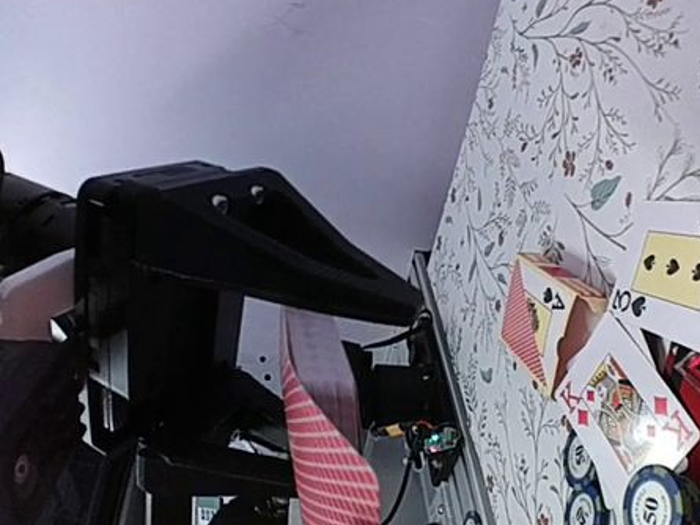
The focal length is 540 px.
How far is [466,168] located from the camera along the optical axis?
54.5cm

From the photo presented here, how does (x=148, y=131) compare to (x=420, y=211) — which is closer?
(x=148, y=131)

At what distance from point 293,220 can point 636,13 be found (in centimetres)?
23.9

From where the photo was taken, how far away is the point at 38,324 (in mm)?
140

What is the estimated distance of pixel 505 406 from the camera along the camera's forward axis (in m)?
0.390

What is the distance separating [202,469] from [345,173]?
1.747 feet

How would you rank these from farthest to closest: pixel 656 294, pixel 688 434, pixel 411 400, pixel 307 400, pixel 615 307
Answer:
1. pixel 411 400
2. pixel 615 307
3. pixel 656 294
4. pixel 688 434
5. pixel 307 400

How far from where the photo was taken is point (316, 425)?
0.107 metres

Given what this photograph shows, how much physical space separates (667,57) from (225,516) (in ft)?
10.212

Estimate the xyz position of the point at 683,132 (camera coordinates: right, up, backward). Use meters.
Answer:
(0.159, 0.064, -0.218)

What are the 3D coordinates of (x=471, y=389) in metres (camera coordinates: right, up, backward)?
(0.108, -0.114, -0.465)

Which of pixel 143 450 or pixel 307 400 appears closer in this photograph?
pixel 307 400

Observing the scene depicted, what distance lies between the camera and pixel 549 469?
12.09 inches

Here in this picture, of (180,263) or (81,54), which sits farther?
(81,54)

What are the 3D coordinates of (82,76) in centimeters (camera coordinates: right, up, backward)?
(-32.0, 22.2, -56.2)

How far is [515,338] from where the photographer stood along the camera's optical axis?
34.1 cm

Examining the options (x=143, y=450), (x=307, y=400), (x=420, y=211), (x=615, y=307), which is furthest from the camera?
(x=420, y=211)

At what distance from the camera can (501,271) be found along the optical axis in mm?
431

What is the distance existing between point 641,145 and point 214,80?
1.563 ft

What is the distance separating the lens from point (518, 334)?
337mm

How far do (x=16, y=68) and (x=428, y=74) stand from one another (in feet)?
1.647

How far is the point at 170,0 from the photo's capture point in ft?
1.719

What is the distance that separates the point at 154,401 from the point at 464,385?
1.181 feet
